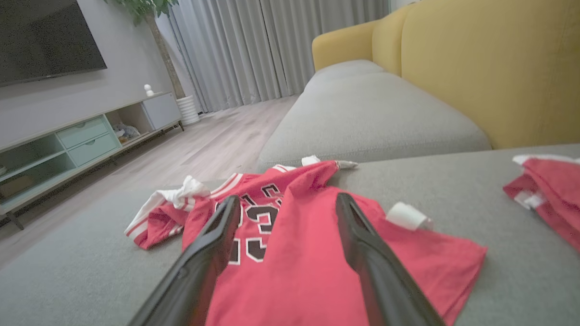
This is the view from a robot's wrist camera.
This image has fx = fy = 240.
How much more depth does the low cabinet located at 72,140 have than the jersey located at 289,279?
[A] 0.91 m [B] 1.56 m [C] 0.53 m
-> [B] 1.56 m
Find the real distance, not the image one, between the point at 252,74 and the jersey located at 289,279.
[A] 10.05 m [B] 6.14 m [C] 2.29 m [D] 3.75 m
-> [D] 3.75 m
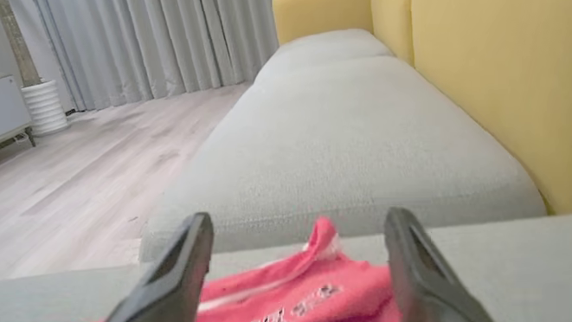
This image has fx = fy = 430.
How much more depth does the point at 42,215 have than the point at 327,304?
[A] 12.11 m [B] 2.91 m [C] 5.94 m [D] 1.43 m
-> [D] 1.43 m
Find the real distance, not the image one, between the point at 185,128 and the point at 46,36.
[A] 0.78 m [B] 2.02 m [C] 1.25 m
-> [B] 2.02 m
